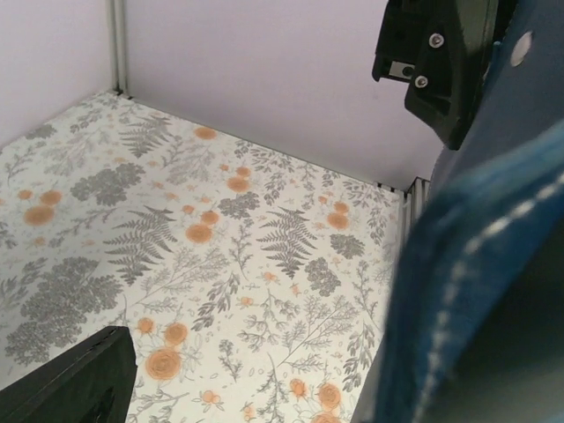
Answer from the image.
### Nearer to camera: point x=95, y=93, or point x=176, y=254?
point x=176, y=254

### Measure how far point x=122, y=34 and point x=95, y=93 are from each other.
141 mm

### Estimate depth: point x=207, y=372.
449 mm

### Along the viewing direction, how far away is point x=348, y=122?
818 mm

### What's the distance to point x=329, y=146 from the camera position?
864 mm

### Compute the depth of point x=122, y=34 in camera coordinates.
821 mm

